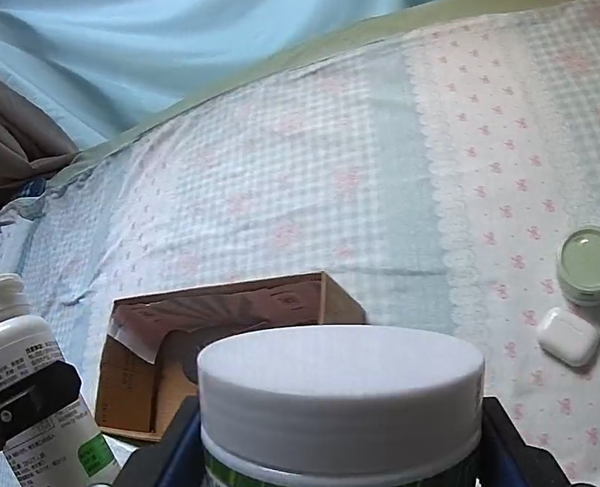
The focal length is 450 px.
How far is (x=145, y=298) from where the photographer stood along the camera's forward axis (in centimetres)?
53.4

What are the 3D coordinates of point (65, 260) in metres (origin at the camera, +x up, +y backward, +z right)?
(-0.025, -0.879, -0.508)

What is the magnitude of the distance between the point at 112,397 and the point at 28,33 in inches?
40.36

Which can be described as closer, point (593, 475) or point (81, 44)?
point (593, 475)

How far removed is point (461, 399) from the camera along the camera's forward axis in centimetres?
7.9

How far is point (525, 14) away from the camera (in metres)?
0.561

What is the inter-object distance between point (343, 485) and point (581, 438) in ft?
1.213

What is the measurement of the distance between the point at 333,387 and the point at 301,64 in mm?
760

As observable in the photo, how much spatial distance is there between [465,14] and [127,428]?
78.3 cm

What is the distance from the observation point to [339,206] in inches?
22.46

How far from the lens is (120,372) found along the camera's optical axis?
1.761 ft

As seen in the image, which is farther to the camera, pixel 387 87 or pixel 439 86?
pixel 387 87

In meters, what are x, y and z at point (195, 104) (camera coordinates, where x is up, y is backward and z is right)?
(0.282, -0.865, -0.213)

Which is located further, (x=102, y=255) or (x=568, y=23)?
(x=102, y=255)

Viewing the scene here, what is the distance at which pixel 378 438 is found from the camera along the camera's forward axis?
0.072 meters

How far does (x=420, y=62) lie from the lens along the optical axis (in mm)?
619

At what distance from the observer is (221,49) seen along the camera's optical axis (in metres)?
1.051
